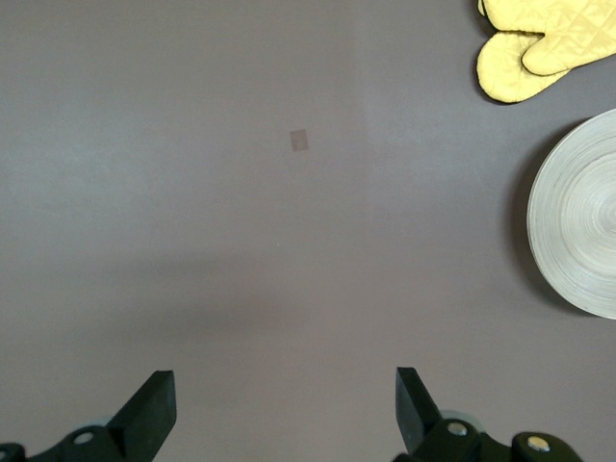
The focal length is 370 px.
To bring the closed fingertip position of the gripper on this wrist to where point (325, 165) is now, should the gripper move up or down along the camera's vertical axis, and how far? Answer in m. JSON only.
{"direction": "up", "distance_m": 0.166}

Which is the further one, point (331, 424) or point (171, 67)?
point (331, 424)

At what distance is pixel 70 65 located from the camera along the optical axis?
0.546 meters

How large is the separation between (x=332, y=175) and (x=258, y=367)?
320mm

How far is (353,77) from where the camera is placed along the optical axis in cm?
53.7

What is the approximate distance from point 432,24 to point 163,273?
0.542m

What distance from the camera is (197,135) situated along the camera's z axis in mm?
552

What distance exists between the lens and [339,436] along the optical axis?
1.962 feet

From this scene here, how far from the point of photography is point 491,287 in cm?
56.5

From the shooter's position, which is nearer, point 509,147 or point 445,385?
point 509,147

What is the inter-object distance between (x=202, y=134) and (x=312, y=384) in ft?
1.380

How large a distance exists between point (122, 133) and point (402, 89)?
0.419m

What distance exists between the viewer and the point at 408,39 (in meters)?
0.530

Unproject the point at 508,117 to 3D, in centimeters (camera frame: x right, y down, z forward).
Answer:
(28.7, -17.0, 53.7)

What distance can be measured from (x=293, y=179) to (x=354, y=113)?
5.18 inches

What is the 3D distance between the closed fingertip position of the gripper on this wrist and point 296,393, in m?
0.467

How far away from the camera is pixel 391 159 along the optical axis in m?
0.548

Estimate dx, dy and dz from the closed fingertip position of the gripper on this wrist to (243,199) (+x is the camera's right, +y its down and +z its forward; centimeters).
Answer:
(-9.1, -11.5, 39.5)

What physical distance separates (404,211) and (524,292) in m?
0.222

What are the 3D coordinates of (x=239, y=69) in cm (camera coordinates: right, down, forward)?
(-10.5, -24.1, 54.0)

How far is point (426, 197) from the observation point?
552mm

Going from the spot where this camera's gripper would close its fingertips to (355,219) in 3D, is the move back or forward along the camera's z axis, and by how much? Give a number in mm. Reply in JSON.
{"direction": "forward", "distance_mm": 394}

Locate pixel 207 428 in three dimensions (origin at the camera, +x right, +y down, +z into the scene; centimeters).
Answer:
(-16.9, 31.5, 60.3)

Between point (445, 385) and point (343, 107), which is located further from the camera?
point (445, 385)

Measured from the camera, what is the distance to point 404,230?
558 mm
